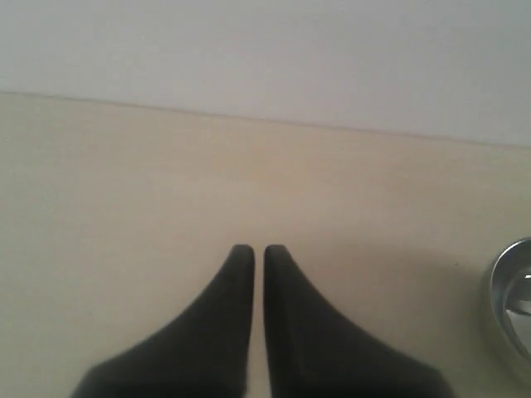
[request] How far must I push the gripper forward so the fingertips line up with the smooth steel bowl at (514, 297), in centimeters?
[reply] 19.5 cm
[request] Q: in the tool frame, how should the end effector translate to align with the smooth steel bowl at (514, 297), in centimeters?
[reply] right 21.3 cm, down 14.6 cm
